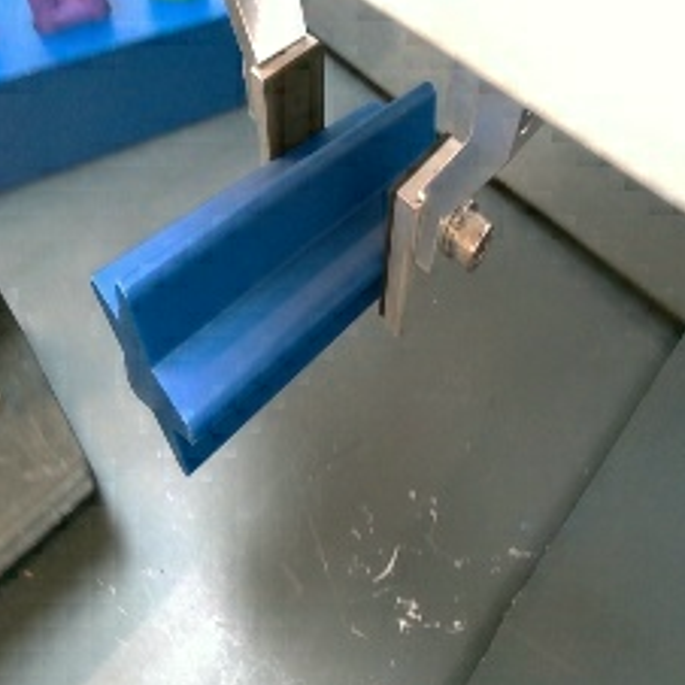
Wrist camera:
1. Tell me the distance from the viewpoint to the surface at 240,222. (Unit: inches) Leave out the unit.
4.2
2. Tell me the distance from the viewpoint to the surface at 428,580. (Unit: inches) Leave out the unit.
7.3
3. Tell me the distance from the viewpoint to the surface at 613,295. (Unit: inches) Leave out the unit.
10.2
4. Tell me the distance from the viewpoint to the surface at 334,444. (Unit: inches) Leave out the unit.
8.3
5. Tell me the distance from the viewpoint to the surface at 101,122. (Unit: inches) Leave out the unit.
11.0
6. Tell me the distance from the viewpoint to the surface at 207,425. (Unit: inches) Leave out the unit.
3.8
